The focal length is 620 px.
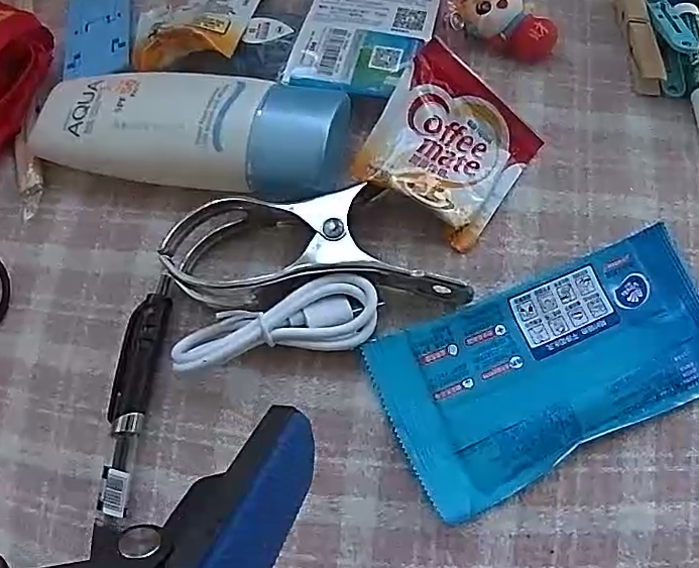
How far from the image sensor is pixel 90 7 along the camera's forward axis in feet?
0.926

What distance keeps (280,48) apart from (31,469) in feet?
0.637

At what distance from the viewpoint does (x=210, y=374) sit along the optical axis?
21.7cm

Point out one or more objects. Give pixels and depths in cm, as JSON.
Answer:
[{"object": "Coffee-mate sachet", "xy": [447, 155], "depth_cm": 22.0}, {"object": "blue packet", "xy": [546, 356], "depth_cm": 20.2}]

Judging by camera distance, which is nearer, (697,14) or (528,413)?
(528,413)

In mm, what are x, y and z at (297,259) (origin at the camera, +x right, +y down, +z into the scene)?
(-19, -9, 226)

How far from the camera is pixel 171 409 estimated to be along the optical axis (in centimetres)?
21.4

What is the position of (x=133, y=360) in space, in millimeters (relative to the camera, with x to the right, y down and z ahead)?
(-79, 28, 213)

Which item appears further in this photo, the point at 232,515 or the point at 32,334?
the point at 32,334

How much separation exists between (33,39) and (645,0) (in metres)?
0.294

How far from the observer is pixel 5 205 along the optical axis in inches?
9.92

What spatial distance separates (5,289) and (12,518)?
90mm

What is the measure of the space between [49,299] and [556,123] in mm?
220

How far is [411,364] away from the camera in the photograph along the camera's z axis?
0.207 meters

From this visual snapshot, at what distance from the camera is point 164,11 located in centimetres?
26.1

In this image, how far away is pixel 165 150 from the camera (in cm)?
22.1

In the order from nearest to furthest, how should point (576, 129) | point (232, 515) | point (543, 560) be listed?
point (232, 515), point (543, 560), point (576, 129)

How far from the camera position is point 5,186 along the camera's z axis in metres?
0.255
